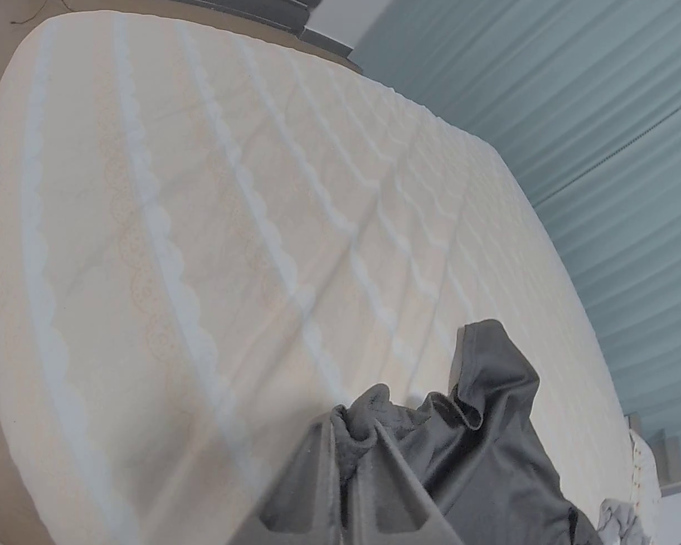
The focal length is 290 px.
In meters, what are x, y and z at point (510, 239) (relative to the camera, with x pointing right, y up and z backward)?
(0.384, 0.075, -0.594)

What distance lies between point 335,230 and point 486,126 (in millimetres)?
1580

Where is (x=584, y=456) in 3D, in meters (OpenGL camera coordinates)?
(0.498, -0.377, -0.414)

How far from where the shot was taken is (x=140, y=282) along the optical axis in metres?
0.14

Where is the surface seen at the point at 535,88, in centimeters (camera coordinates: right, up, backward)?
(99.7, 93.8, -114.1)

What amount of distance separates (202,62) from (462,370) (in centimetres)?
41.8

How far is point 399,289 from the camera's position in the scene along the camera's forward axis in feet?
0.89

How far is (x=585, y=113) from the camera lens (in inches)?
39.68

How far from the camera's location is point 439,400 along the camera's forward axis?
0.22 m

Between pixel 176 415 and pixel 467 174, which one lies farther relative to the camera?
pixel 467 174

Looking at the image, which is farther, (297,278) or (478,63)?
(478,63)

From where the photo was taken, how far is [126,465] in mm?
103

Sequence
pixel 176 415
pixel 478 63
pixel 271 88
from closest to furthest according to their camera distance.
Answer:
1. pixel 176 415
2. pixel 271 88
3. pixel 478 63

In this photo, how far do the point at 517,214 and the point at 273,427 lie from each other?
35.74 inches

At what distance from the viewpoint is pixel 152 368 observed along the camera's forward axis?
0.431ft

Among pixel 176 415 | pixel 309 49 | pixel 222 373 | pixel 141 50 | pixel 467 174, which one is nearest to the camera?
pixel 176 415

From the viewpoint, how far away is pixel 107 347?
0.12 m

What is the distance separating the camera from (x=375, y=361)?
0.722 feet

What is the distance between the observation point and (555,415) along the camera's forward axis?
0.39m

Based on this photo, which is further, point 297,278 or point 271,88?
point 271,88

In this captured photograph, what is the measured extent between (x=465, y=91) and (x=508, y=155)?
0.45 metres

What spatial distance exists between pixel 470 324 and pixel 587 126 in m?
1.47

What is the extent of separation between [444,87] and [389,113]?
1.39m
